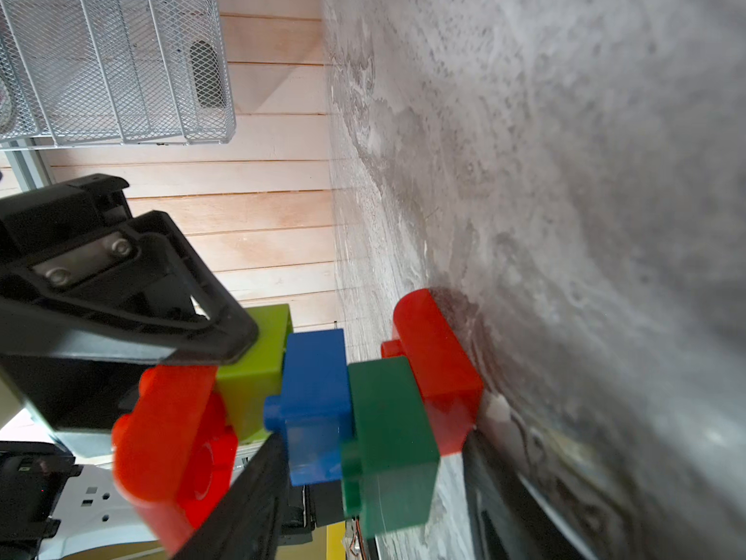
wrist-cam fingertip alignment to the lego located at x=308, y=413 (centimetres) ... left: 1.9 / up: 1.9
the green brick located at x=392, y=452 distance from fingertips (centimetres) ... 1.9
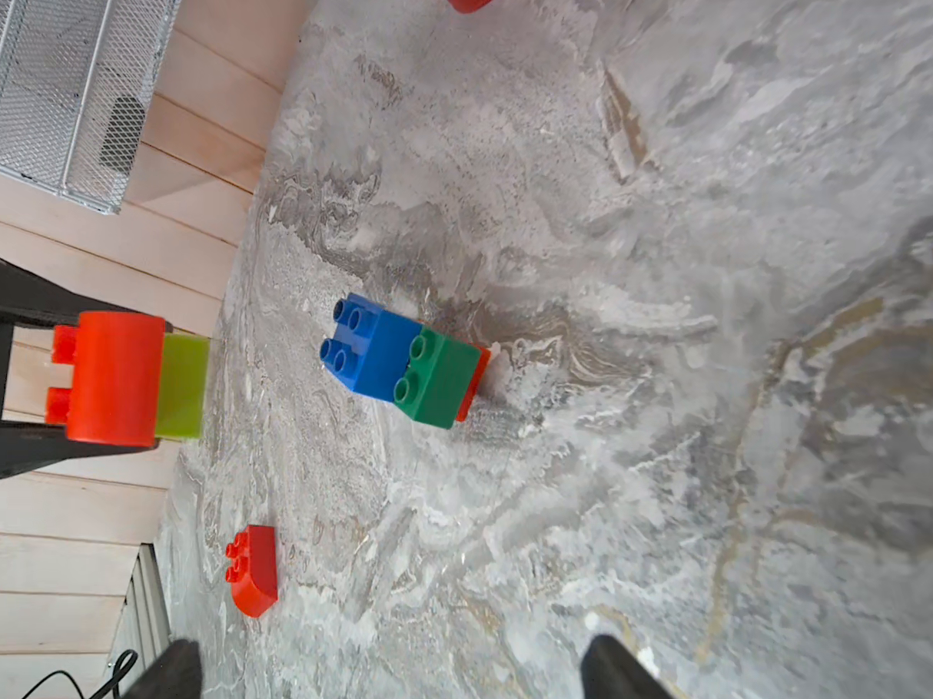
wrist-cam fingertip alignment to the lime green brick located at x=187, y=350 (centimetres) ... left: 6.7 / up: 2.2
the blue brick located at x=366, y=353 distance from fingertips (centimetres) ... 12.0
